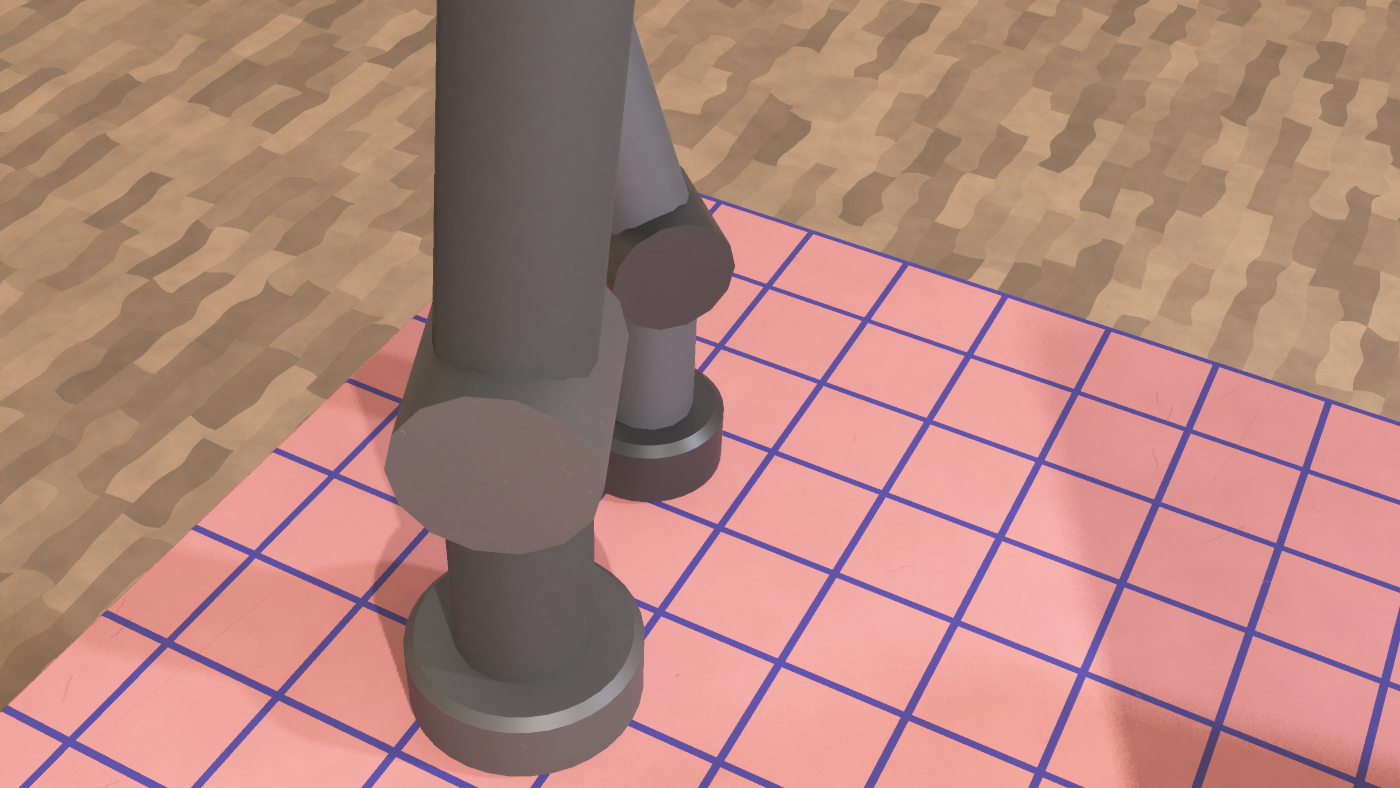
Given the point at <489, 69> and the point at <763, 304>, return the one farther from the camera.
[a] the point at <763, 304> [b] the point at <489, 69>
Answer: a
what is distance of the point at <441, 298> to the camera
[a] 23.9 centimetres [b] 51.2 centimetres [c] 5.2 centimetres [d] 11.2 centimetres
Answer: b
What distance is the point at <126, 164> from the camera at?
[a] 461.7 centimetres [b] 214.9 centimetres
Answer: b
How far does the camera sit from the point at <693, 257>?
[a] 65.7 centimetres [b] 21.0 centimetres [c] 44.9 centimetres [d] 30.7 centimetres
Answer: a
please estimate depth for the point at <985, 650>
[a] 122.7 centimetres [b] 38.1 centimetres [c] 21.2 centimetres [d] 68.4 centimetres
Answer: d
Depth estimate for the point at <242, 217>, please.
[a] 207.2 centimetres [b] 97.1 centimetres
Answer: a
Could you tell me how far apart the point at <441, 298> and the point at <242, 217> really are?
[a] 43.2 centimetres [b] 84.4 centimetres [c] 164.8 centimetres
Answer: c
